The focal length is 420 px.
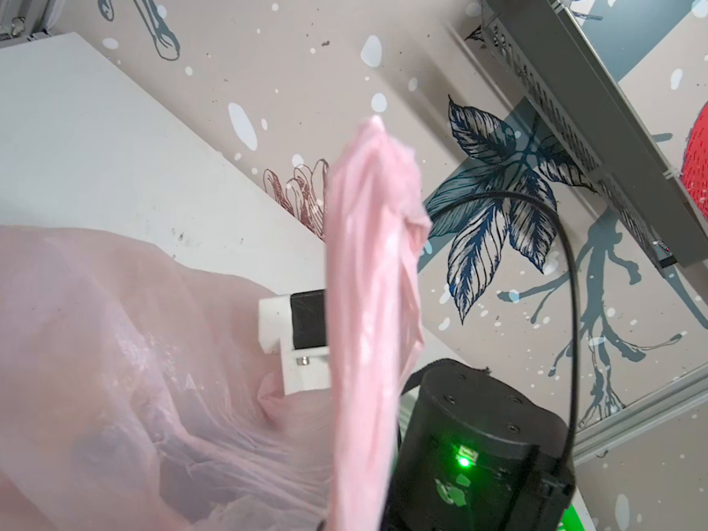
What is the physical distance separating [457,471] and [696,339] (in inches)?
35.84

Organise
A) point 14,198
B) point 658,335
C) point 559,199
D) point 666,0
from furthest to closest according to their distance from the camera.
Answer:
point 658,335 → point 559,199 → point 666,0 → point 14,198

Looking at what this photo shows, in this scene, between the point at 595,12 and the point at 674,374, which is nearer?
the point at 595,12

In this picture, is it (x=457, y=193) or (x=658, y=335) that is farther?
(x=658, y=335)

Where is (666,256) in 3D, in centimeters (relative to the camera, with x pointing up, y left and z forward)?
(0.8, -39.9, 56.1)

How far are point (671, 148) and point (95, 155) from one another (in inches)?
30.38

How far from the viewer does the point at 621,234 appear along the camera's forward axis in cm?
73.3

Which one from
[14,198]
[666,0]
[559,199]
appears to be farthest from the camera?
[559,199]

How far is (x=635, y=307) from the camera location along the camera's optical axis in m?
0.80

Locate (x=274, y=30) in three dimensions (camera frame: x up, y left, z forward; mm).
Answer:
(285, 106, 573)

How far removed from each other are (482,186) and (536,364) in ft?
1.28

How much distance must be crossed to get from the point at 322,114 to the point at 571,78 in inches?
12.57

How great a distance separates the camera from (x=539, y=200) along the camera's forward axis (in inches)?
27.62

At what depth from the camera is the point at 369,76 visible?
0.60 m

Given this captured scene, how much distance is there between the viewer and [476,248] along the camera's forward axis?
742 millimetres

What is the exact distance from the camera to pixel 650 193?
51.0 cm

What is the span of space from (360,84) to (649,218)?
1.314ft

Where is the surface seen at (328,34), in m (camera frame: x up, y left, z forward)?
(0.281, 0.035, 0.579)

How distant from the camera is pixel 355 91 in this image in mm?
614

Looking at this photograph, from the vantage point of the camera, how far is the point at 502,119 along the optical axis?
641 millimetres

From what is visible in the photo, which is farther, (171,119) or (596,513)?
(596,513)

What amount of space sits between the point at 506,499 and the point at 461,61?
56.2cm

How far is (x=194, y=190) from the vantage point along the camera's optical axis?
20.54 inches
